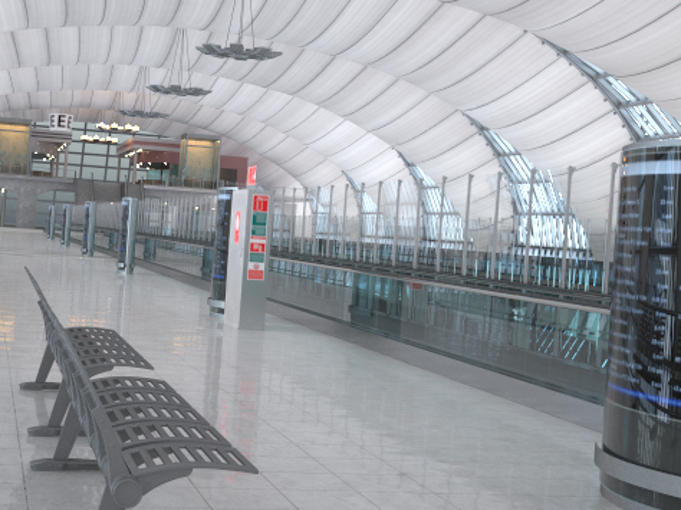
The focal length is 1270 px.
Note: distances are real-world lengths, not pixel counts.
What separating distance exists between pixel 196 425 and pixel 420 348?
8.06 meters

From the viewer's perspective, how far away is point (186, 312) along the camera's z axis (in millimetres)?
18903

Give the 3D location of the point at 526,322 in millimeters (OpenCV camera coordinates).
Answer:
(1578, 572, 10966)

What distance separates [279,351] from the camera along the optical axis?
545 inches

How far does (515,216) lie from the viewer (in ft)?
49.6

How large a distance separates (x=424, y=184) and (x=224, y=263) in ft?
10.1

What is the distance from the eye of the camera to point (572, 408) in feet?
32.2

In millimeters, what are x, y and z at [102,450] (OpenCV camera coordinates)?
(-890, 731, 4753)

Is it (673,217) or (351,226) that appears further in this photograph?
(351,226)

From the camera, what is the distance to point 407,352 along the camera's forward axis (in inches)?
535

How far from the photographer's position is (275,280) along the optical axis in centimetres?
2030

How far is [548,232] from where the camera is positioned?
46.7ft

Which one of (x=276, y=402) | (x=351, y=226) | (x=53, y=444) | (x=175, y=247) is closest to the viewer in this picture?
(x=53, y=444)

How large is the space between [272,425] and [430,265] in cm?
955

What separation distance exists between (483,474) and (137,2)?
58.1m

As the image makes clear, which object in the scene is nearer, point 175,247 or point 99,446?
point 99,446

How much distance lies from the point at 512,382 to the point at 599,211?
289 cm

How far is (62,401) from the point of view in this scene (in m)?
7.46

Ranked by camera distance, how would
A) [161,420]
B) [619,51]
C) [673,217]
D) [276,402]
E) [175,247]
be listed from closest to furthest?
[161,420] < [673,217] < [276,402] < [175,247] < [619,51]

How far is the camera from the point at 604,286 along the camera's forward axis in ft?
42.1

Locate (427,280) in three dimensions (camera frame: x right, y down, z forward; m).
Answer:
(0.90, 0.27, 13.33)

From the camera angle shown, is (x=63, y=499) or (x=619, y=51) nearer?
(x=63, y=499)

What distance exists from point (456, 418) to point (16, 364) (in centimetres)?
389
